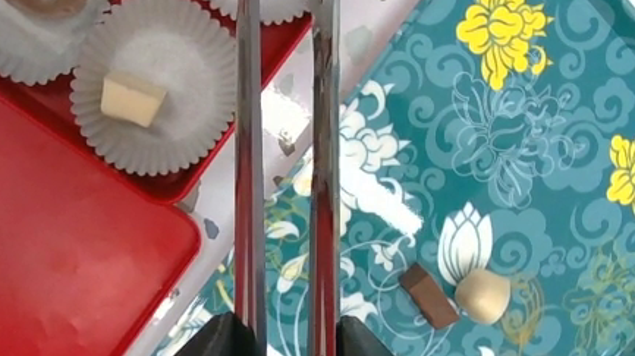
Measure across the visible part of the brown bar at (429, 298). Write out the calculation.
Real size ≈ 3.8 cm
Opposite edges: (409, 269), (448, 324)
Apparent size = √((448 - 409)² + (324 - 269)²) = 67 px
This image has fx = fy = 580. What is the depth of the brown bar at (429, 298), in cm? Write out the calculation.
Depth = focal length × real size / apparent size = 580 × 3.8 / 67 = 32.9 cm
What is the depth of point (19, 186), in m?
0.282
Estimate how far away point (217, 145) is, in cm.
26.0
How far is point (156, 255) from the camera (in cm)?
30.3
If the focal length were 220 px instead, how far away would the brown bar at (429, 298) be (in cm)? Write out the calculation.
Depth = focal length × real size / apparent size = 220 × 3.8 / 67 = 12.5 cm
